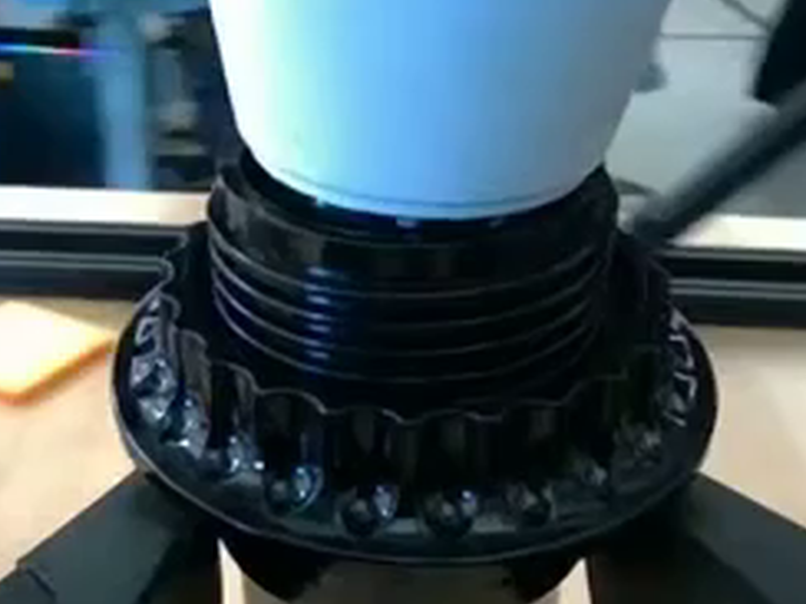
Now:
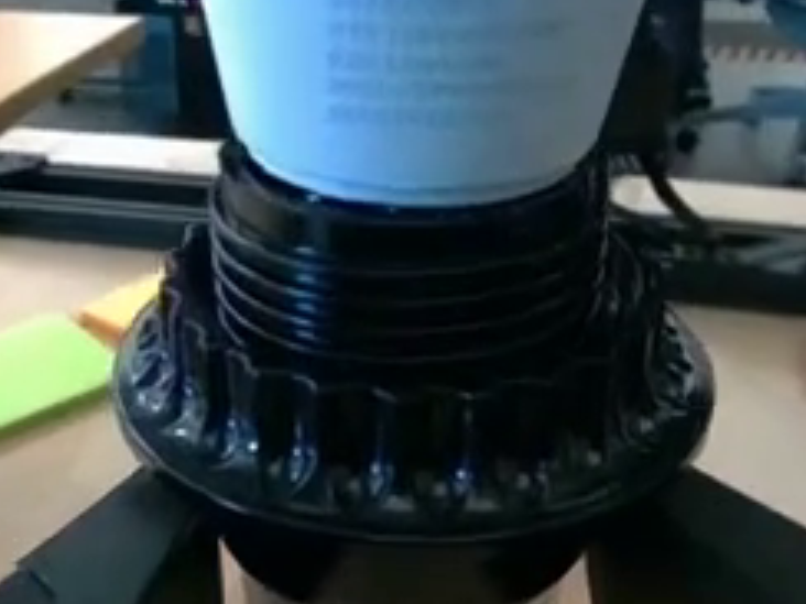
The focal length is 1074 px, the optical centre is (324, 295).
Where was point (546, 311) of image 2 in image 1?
moved
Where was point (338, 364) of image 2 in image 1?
moved
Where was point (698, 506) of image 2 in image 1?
on the gripper
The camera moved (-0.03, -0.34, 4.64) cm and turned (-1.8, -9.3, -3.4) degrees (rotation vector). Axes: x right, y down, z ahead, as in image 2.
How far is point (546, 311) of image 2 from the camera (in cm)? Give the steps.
Same point in image 1: it moved, so can't triangulate
Depth ~ 8.3 cm
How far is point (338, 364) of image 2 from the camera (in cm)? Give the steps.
Same point in image 1: it moved, so can't triangulate
Depth ~ 8.2 cm
